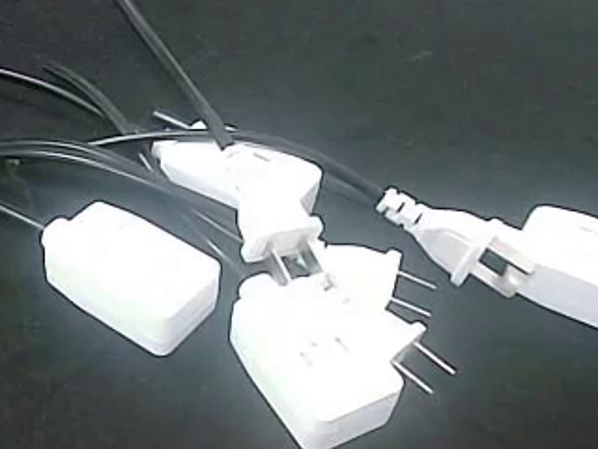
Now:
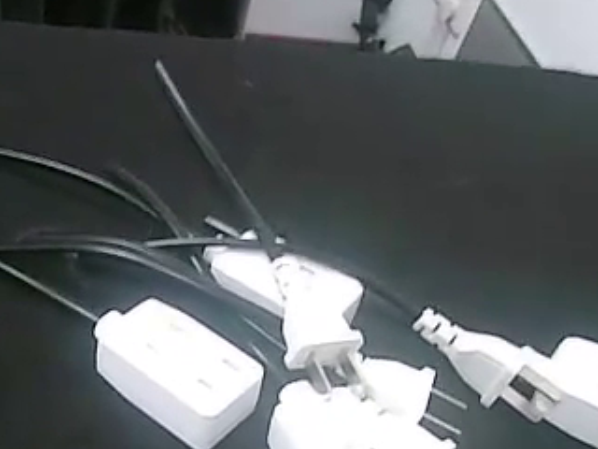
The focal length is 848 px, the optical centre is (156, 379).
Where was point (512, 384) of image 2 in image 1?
[482, 260]
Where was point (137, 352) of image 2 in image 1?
[87, 258]
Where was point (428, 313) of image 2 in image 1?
[391, 193]
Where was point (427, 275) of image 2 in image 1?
[388, 154]
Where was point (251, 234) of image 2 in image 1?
[200, 125]
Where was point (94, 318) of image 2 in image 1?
[40, 227]
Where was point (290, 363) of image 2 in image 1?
[248, 256]
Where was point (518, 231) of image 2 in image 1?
[484, 99]
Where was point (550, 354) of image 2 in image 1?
[520, 226]
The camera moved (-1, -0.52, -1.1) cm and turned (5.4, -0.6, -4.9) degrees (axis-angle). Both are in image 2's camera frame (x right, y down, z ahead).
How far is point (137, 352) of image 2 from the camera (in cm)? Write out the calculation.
Same point in image 1: (87, 258)
Lens distortion: small
Without the rotation = (87, 258) rotated by (-5.4, 0.6, 4.9) degrees = (104, 334)
Disparity in x = 104 - 137 = -33 px
Pixels from centre = 104 - 156 = -52 px
Depth = (focal length * move right - pixels from centre * move ahead) / disparity = (848 * (-1) - (-52) * (-1.1)) / (-33) = (-848 - 57.2) / (-33) = -905.2 / (-33) = 27.4 cm
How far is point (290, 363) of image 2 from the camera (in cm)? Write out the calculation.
Same point in image 1: (248, 256)
Lens distortion: small
Without the rotation = (248, 256) rotated by (-5.4, 0.6, 4.9) degrees = (263, 345)
Disparity in x = 263 - 290 = -27 px
Pixels from centre = 263 - 156 = 107 px
Depth = (focal length * move right - pixels from centre * move ahead) / disparity = (848 * (-1) - 107 * (-1.1)) / (-27) = (-848 - (-117.7)) / (-27) = -730.3 / (-27) = 27.0 cm
